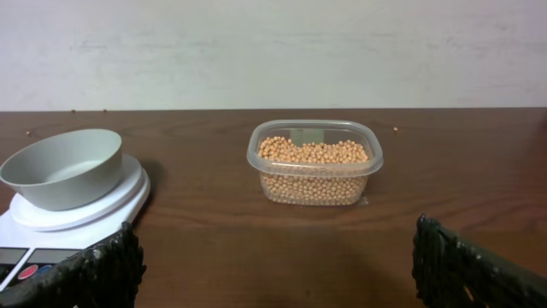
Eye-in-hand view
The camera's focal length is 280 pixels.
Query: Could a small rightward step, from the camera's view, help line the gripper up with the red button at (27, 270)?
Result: no
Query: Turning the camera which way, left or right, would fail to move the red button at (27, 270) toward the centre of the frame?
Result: right
